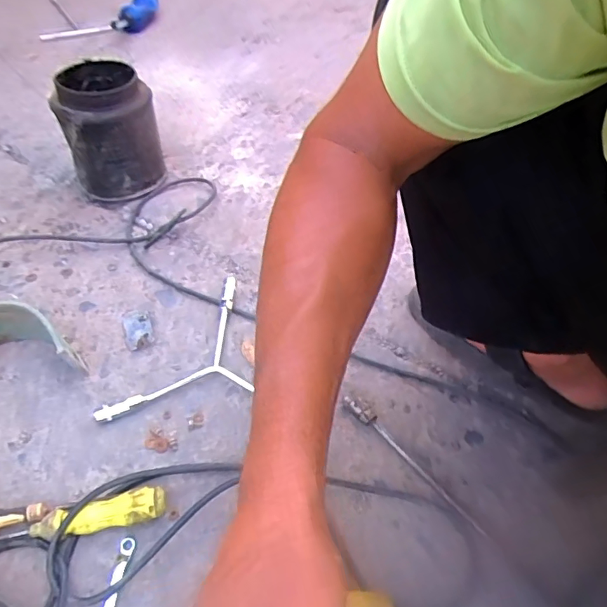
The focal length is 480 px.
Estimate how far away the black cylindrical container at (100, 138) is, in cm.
74.2
